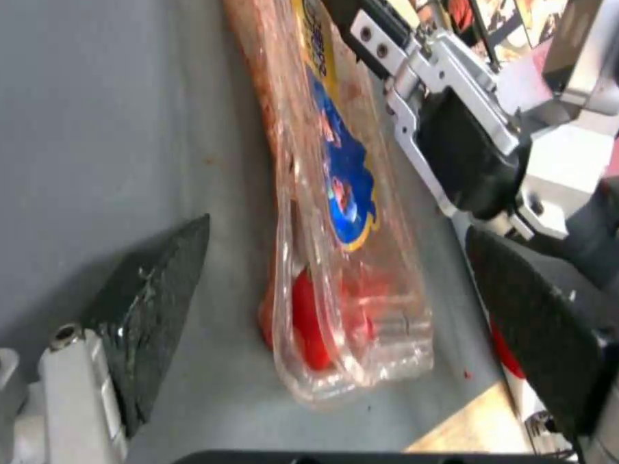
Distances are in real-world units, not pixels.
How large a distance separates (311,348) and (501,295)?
0.064m

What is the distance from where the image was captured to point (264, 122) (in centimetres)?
17.5

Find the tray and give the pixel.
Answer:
(337, 215)

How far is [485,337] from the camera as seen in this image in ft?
1.068

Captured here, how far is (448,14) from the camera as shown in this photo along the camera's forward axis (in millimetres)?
1565

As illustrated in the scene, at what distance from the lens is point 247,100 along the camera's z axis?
0.176m

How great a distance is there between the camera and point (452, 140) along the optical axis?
0.145 meters

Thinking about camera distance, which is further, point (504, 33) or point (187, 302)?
point (504, 33)

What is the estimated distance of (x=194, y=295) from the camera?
11.8cm

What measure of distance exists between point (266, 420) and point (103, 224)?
7.5cm

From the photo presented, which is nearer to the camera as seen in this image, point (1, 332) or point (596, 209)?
point (1, 332)

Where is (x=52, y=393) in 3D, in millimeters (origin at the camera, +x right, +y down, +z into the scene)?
(-48, 23, 62)

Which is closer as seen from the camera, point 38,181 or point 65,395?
point 65,395

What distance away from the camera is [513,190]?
0.470 feet

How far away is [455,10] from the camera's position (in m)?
1.537

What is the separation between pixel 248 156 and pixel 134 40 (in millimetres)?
58

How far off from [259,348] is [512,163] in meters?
0.117

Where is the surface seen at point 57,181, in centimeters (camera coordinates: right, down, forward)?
(-7.3, -1.1, 9.6)
